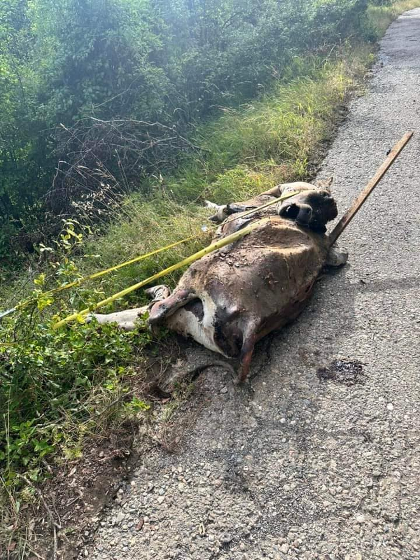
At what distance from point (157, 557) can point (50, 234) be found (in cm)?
508

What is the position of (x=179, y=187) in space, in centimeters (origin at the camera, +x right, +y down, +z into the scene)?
(-43, -129, 615)

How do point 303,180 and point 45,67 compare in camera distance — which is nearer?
point 303,180

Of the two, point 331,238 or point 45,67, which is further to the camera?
point 45,67

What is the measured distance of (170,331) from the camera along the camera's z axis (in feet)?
11.3

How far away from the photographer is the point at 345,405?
2.89m

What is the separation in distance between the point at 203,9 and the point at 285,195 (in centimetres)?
751

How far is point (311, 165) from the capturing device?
6.08 m

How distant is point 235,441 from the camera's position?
8.93ft

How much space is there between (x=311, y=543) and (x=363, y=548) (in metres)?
0.25

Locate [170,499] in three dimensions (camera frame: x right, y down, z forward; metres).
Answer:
(-0.22, 1.23, 2.49)

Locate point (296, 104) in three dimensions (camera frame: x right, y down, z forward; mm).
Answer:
(1431, -2916, 7355)

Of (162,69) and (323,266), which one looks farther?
(162,69)

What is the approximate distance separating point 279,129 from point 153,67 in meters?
2.92

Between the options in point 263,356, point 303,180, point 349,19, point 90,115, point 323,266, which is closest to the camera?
point 263,356

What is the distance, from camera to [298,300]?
3.43 meters

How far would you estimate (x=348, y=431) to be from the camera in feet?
8.94

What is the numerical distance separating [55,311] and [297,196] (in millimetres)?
2330

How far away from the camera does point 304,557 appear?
2.19m

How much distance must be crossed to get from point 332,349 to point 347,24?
9.97 meters

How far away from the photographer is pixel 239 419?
284cm

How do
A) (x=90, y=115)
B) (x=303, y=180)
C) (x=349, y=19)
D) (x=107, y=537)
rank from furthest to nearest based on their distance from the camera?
(x=349, y=19)
(x=90, y=115)
(x=303, y=180)
(x=107, y=537)

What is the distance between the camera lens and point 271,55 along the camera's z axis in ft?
31.3
